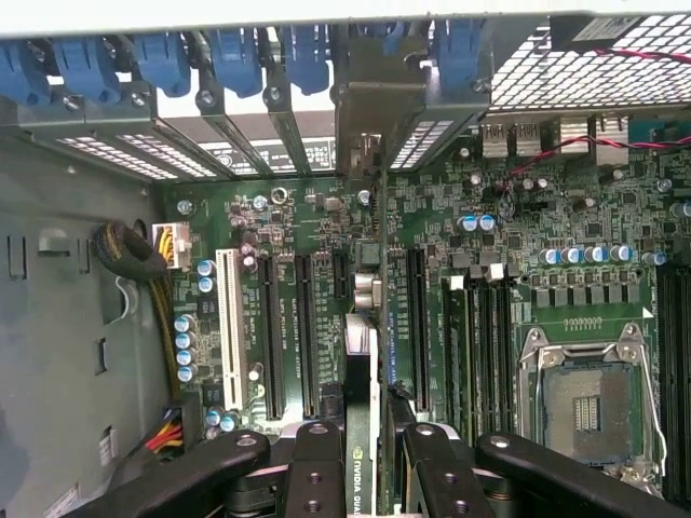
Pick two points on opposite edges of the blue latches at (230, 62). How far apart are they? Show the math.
Real size ~ 1.2 cm
Opposite edges: (213, 66), (257, 58)
Size in pixels = sqrt((257 - 213)**2 + (66 - 58)**2) = 45 px
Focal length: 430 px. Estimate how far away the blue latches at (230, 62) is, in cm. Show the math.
Distance from the camera = focal length * real size / size in pixels = 430 * 1.2 / 45 = 11.5 cm
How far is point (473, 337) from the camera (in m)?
0.24
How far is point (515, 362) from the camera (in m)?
0.24
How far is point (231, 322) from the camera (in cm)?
22.7
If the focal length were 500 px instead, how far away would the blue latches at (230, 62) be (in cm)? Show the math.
Distance from the camera = focal length * real size / size in pixels = 500 * 1.2 / 45 = 13.3 cm
